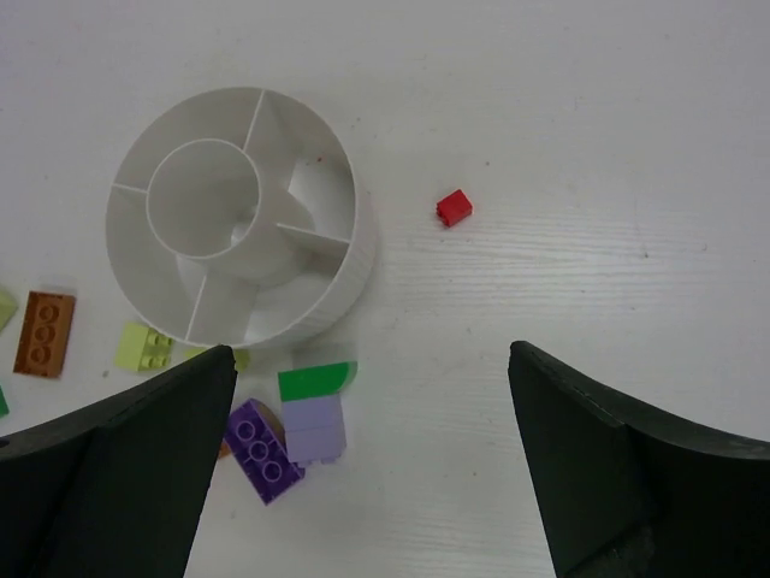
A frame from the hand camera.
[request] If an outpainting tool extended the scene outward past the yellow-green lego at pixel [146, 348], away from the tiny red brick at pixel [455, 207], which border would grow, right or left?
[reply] left
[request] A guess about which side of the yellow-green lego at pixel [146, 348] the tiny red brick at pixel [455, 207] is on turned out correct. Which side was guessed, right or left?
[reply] right
